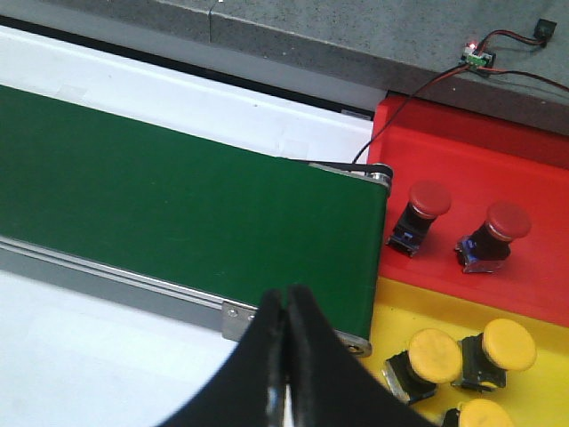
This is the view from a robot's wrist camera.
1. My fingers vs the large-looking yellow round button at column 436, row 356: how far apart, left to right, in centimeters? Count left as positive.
-10.2
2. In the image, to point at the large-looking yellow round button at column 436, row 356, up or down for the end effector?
down
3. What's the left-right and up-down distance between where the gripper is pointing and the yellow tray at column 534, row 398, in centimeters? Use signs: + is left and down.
(-20.8, 21.2)
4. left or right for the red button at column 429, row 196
right
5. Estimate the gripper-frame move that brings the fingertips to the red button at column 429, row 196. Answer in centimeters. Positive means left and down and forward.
(-12.6, 6.0, 27.0)
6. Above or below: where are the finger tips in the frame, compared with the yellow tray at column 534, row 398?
above
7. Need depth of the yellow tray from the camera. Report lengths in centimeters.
37.0
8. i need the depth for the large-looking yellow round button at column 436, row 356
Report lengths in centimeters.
30.4
